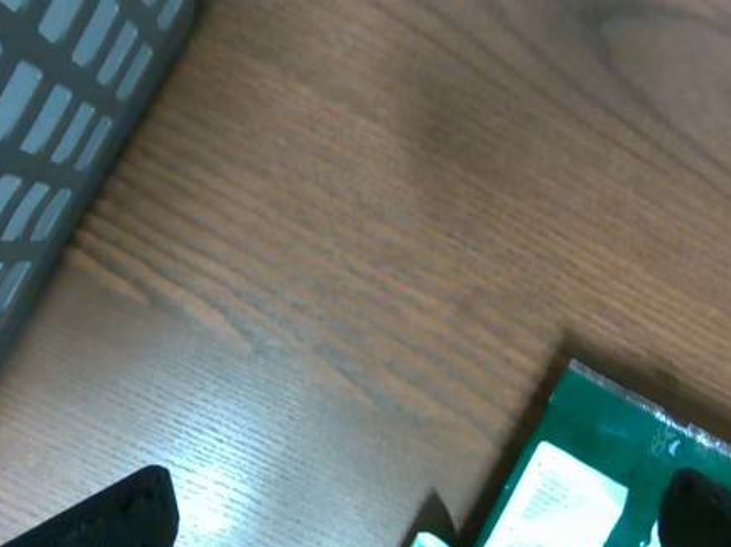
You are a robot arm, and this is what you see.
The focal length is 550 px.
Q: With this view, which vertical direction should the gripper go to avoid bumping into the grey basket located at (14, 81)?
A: Down
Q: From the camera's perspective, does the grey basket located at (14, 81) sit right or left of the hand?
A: Left
